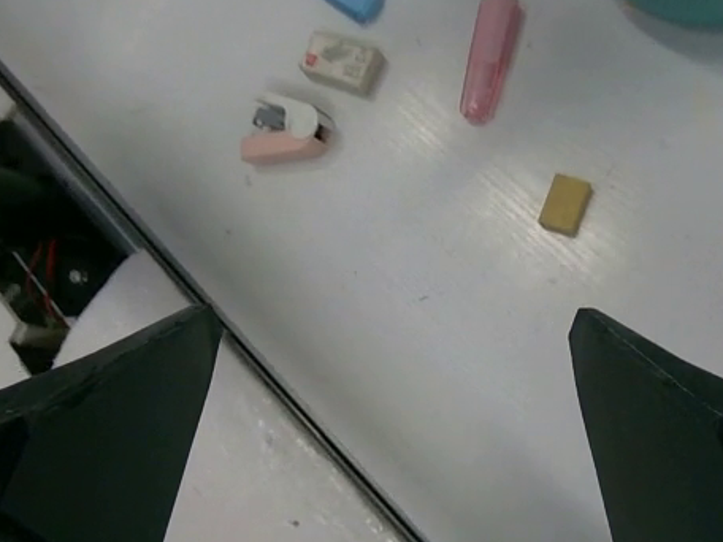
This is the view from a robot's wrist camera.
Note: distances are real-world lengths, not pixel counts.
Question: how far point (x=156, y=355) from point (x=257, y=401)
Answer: 0.332 metres

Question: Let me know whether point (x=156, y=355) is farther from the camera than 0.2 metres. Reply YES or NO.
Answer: NO

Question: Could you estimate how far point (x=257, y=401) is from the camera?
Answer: 0.442 metres

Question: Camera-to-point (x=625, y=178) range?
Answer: 0.360 metres

